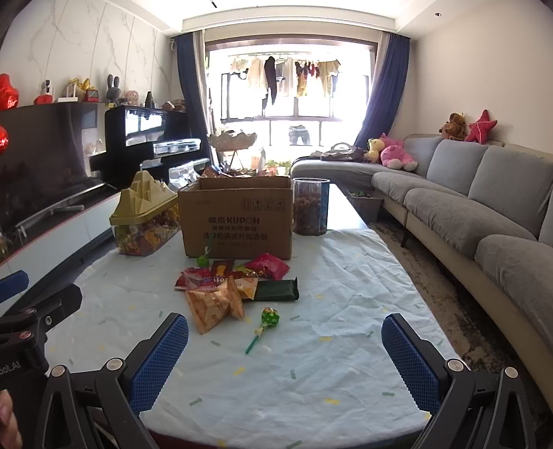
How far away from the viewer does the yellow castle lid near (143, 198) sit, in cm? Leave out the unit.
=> 51.6
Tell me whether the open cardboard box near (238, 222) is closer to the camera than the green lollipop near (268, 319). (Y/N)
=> N
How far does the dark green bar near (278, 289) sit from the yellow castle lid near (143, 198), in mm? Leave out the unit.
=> 403
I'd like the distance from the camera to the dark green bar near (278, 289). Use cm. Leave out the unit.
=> 37.2
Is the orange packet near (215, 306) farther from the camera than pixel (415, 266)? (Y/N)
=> N
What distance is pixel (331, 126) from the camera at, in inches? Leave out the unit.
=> 160.4
